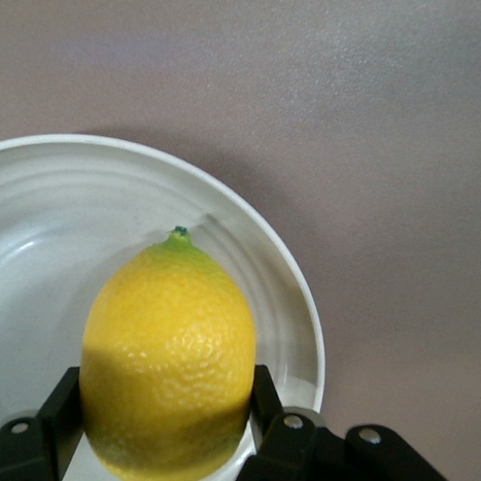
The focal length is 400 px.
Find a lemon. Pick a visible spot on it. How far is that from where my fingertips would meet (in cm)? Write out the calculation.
Where the fingertips would meet: at (167, 380), depth ≈ 16.4 cm
Lemon: at (169, 339), depth ≈ 12.0 cm
Forward = object depth − fingertip depth = 12.0 − 16.4 = -4.4 cm
Right of the fingertips ≈ 0.3 cm
Down from the fingertips ≈ -2.9 cm
Distance = √(forward² + right² + down²) = √((-4.4)² + 0.3² + (-2.9)²) = 5.3 cm
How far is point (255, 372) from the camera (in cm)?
14.6
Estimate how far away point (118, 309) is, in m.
0.127
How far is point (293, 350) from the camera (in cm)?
17.1
